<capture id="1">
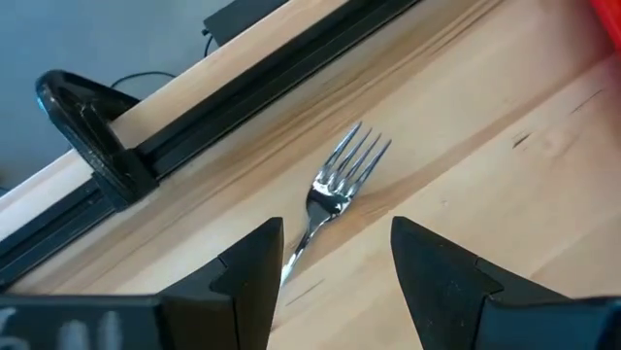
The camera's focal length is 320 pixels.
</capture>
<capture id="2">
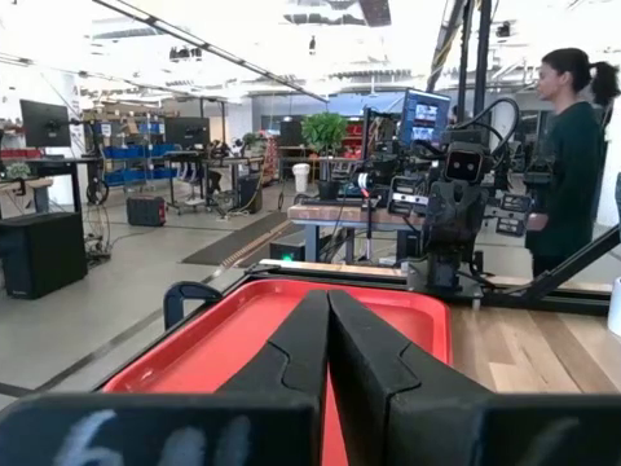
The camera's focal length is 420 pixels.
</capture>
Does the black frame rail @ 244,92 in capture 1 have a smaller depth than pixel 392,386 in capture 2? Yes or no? no
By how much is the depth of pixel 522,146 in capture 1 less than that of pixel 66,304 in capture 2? 2753 millimetres
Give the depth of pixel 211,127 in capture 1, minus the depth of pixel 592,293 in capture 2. -556 millimetres
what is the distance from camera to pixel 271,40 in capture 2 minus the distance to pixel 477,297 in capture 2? roughly 4771 millimetres
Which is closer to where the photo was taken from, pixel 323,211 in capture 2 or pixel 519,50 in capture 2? pixel 323,211 in capture 2
